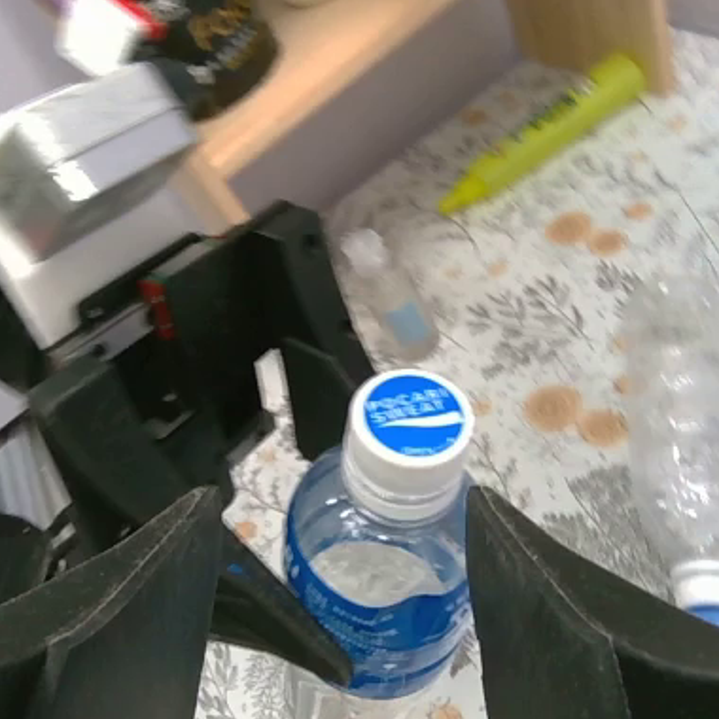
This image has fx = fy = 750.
If a bug swapped left and right in a detector, which object would it wrongly call the right one, the bottle at (691,456) or the white cap at (409,430)? -> the white cap
Leave the leftmost of the two items and take the other. Which one gets taken, the bottle at (691,456) or the white cap at (409,430)? -> the bottle
